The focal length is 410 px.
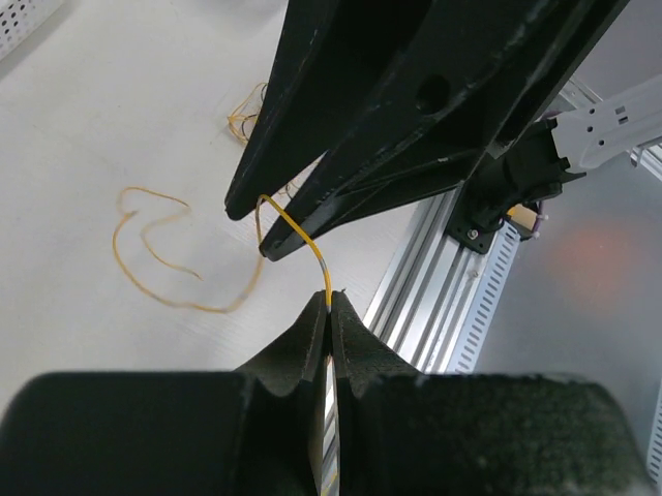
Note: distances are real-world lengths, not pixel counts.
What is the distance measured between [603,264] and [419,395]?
748mm

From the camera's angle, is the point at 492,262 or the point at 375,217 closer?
the point at 375,217

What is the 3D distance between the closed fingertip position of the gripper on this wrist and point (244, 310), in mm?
309

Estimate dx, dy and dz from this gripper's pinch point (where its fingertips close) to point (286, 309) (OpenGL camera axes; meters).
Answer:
(-0.038, -0.040, -0.311)

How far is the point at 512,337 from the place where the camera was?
0.554 m

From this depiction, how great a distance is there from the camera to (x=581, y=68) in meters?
0.667

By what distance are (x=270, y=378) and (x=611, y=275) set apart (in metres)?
0.734

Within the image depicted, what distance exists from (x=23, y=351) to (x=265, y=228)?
25.6 centimetres

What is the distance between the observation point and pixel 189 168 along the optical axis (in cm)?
45.0

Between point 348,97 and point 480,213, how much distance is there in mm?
481

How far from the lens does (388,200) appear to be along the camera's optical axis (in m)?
0.139

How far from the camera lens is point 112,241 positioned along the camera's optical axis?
411 mm

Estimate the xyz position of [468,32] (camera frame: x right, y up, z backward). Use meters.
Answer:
(0.029, 0.044, -0.077)

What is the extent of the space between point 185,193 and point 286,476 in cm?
42.7

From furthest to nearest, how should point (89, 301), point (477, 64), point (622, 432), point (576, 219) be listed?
point (576, 219) → point (89, 301) → point (477, 64) → point (622, 432)

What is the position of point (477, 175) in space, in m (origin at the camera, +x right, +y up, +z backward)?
(0.214, 0.115, -0.546)

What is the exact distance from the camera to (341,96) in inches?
4.67

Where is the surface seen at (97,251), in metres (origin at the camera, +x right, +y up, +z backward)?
(-0.223, 0.008, -0.406)

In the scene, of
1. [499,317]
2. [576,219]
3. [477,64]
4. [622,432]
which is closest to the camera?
[622,432]

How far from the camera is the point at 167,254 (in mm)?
427

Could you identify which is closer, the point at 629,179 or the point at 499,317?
the point at 499,317

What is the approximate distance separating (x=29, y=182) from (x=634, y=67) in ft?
3.098

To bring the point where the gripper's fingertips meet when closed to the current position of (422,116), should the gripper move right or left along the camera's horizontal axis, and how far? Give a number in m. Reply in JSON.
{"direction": "right", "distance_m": 0.025}

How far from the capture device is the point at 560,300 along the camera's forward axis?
59.2cm

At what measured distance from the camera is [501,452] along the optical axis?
28 millimetres

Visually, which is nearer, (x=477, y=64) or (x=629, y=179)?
(x=477, y=64)

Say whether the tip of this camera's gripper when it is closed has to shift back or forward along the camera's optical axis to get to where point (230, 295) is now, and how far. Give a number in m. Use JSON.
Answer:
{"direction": "forward", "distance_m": 0.293}
